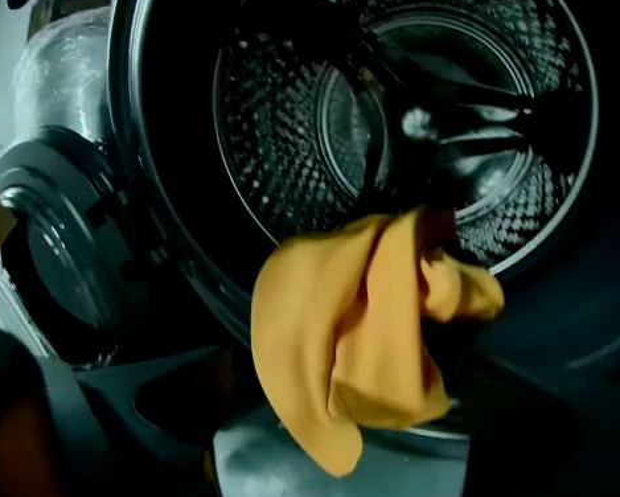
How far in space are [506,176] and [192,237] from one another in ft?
1.84

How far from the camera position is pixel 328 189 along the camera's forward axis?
20.62 inches

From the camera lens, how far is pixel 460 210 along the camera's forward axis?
391 millimetres

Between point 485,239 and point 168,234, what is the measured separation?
0.51 meters

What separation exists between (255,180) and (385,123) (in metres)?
0.30

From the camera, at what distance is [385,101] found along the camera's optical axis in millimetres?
382

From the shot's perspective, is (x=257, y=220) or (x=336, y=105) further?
(x=336, y=105)

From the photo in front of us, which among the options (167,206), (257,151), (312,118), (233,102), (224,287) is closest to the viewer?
(167,206)

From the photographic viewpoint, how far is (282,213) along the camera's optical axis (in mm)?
420

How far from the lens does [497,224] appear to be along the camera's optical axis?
0.29m

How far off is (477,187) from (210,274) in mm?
530

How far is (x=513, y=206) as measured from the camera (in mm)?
264

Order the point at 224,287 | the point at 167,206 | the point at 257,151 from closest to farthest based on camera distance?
the point at 167,206
the point at 224,287
the point at 257,151

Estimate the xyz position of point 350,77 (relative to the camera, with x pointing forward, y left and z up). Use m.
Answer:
(0.384, -0.081, 0.405)

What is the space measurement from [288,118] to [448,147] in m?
0.36

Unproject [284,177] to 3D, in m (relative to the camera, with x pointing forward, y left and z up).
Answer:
(0.430, 0.057, 0.155)

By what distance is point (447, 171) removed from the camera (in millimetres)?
373

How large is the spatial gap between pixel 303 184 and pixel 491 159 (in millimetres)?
425

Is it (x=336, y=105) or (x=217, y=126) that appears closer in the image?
(x=217, y=126)

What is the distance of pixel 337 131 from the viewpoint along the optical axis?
1.576 feet

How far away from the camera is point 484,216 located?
34.3 centimetres

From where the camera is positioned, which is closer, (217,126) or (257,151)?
(217,126)

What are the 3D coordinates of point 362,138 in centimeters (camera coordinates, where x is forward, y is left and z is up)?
(44.5, -12.2, 27.3)
